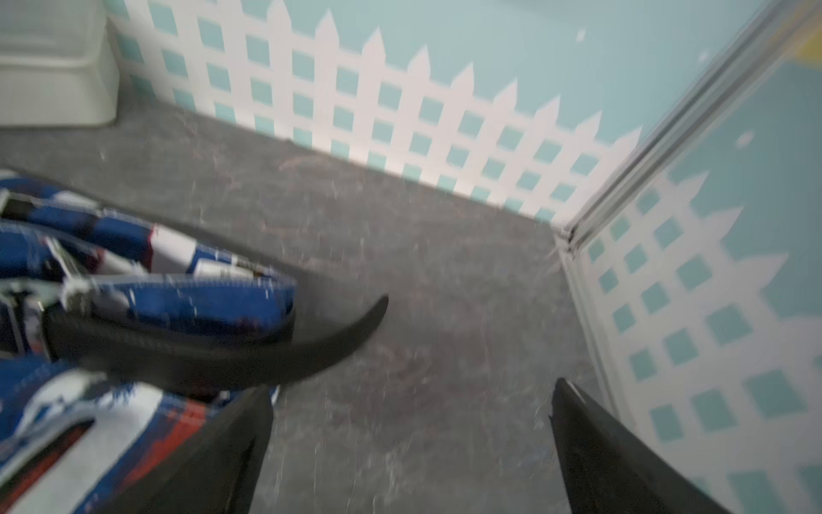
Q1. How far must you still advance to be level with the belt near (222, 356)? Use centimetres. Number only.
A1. 7.1

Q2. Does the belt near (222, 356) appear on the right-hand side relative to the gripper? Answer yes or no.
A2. no

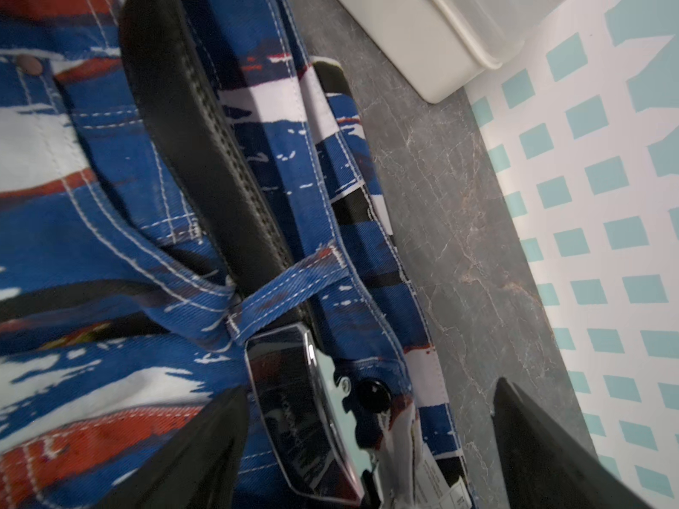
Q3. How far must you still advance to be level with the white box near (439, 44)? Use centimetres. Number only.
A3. 23.8

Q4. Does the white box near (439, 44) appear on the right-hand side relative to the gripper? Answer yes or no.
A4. yes

